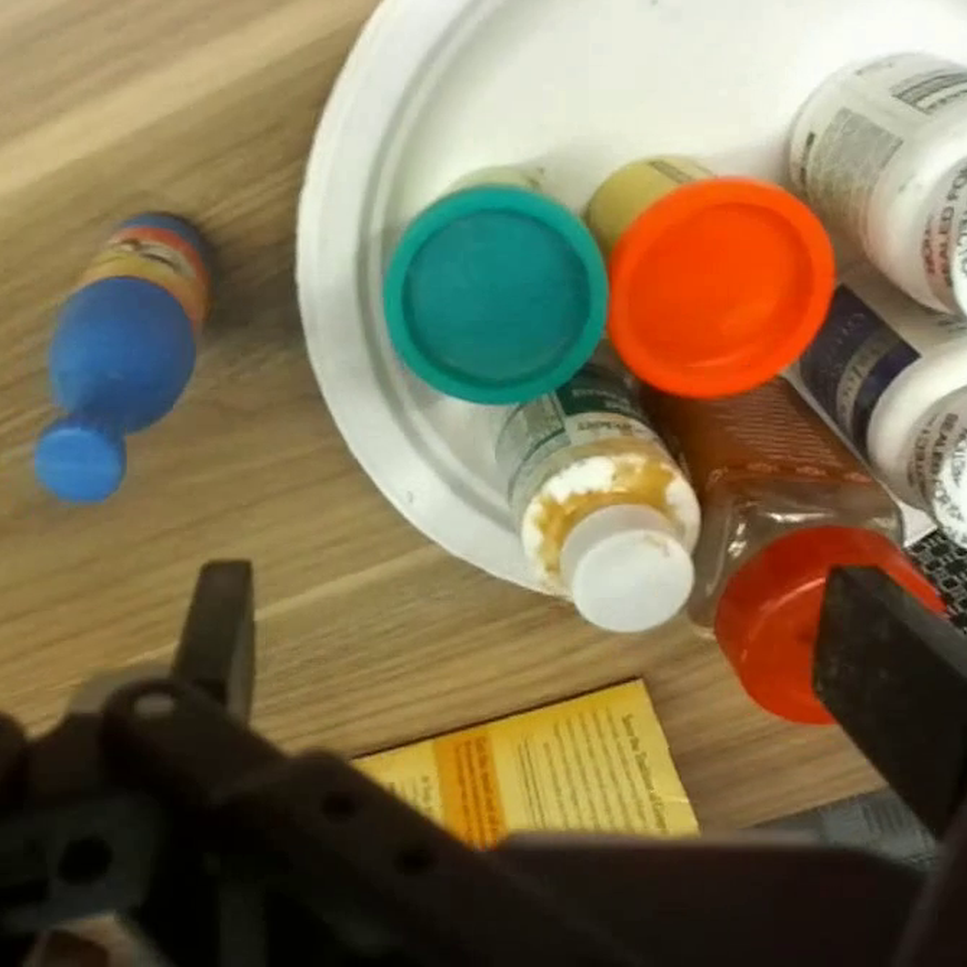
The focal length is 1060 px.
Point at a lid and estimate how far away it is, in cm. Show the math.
Position in the image: (498, 290)
Edge pixels: (386, 294), (606, 294)
Apparent size = 606 − 386 = 220 px
True size ≈ 4.9 cm
Distance = focal length × true size / apparent size = 1060 × 4.9 / 220 = 23.6 cm
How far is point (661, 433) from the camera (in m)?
0.276
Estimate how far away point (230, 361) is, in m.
0.309
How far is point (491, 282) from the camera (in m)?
0.241
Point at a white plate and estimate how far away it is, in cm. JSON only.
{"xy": [575, 48], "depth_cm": 26.5}
